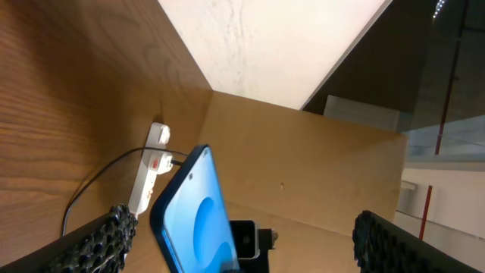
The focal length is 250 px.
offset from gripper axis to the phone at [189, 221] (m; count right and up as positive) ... -0.030, -0.033
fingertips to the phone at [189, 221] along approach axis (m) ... 0.034
